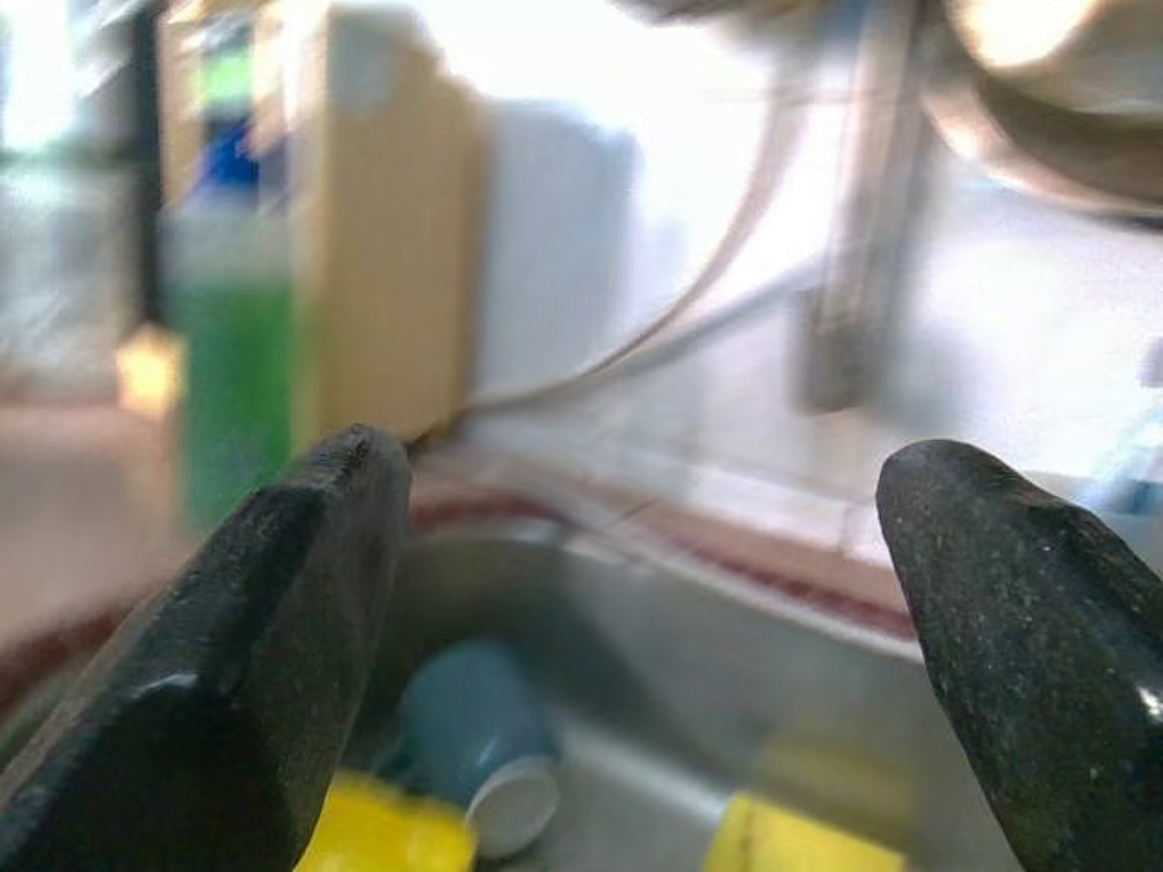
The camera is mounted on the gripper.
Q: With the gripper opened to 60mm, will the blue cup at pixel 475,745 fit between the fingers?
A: no
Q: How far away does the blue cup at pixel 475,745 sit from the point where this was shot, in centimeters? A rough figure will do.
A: Maybe 40cm.
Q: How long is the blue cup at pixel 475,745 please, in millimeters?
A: Looks like 113mm.
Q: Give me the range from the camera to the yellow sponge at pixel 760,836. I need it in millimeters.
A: Around 399mm.
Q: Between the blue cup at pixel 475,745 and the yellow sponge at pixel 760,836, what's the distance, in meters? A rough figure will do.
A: Looks like 0.16m.
